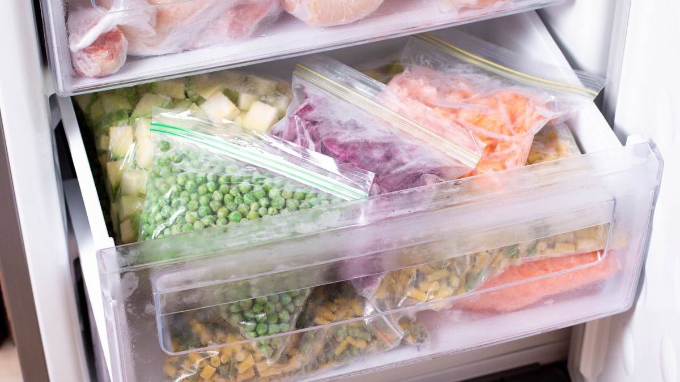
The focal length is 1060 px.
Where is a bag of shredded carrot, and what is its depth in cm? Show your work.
Pixel: (491, 91)
Edges: (401, 63), (570, 114)
Size in the image = sqrt((570 - 401)^2 + (114 - 63)^2) = 177 px
Physical size: about 15.0 cm
Depth = focal length * physical size / size in the image = 1060 * 15.0 / 177 = 89.8 cm
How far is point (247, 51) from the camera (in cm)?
81.9
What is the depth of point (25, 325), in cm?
83.2
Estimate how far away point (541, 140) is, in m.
0.896
